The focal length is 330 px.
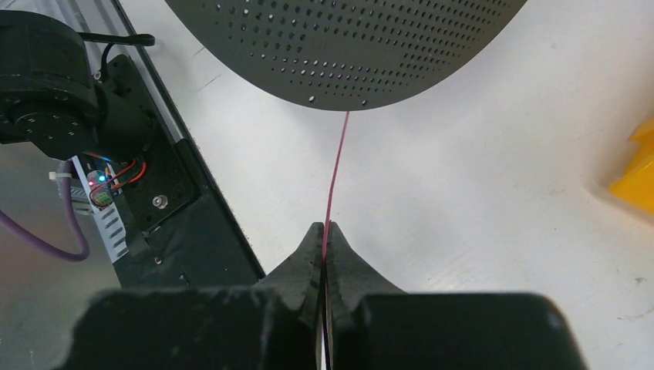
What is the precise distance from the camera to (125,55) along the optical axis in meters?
0.37

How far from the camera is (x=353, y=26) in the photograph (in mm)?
126

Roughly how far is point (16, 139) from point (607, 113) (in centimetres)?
44.5

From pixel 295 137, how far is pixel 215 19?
198mm

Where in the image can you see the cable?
[336,166]

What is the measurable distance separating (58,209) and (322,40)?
14.86 inches

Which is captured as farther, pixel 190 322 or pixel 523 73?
pixel 523 73

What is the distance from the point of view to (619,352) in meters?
0.22

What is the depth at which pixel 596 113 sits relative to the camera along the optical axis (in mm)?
253

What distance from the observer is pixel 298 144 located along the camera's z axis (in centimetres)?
30.4

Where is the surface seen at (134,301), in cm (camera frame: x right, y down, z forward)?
(-1.9, 1.1, 3.2)

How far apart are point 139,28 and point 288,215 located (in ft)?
0.93

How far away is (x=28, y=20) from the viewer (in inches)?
8.83

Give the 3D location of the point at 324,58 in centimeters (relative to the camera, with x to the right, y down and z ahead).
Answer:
(-0.1, -5.1, 13.2)

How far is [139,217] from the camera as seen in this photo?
0.32m

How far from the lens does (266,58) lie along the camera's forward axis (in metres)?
0.12

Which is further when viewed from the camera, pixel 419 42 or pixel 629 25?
pixel 629 25

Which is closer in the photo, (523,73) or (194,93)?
(523,73)
